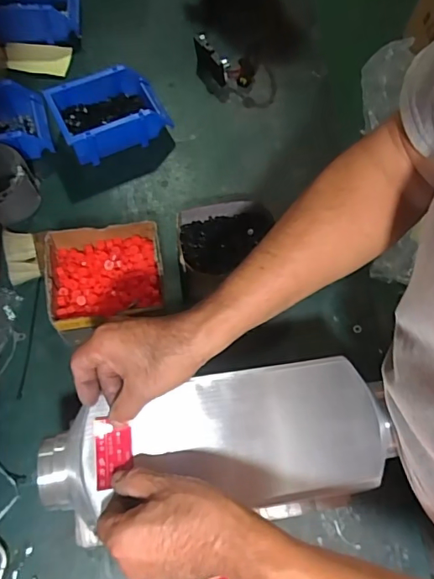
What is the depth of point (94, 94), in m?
0.777
